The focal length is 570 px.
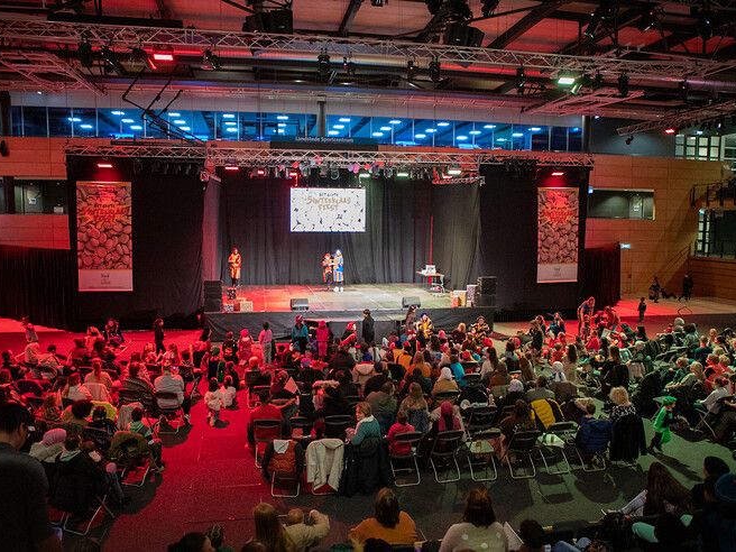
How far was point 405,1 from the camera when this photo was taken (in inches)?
507

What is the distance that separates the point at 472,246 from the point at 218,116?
33.9 feet

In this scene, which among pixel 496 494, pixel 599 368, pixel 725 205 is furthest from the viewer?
pixel 725 205

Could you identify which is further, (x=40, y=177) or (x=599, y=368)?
(x=40, y=177)

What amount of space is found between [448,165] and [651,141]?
38.8ft

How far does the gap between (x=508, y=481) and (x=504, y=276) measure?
1261cm

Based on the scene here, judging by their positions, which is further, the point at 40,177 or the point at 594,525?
the point at 40,177

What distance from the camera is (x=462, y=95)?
1991 cm

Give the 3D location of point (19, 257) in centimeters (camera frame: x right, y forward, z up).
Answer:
(-1097, 1781, 58)

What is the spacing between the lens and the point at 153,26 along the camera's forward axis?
10469 mm

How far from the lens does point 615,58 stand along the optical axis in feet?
39.6

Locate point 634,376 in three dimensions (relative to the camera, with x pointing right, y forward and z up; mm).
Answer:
(5040, 10816, -1900)

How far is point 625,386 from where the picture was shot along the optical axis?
10.1 metres

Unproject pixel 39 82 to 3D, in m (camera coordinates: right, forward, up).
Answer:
(-9.41, 16.22, 5.55)

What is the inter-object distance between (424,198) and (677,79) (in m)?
11.6

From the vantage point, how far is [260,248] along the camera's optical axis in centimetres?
2283

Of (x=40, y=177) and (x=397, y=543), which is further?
(x=40, y=177)

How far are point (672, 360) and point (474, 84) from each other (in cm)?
1203

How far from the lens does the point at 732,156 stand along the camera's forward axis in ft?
90.7

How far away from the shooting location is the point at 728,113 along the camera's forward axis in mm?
19121

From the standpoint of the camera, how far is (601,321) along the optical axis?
45.8 ft

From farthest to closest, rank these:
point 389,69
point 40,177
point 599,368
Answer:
point 40,177
point 389,69
point 599,368

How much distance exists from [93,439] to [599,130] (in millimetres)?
23550
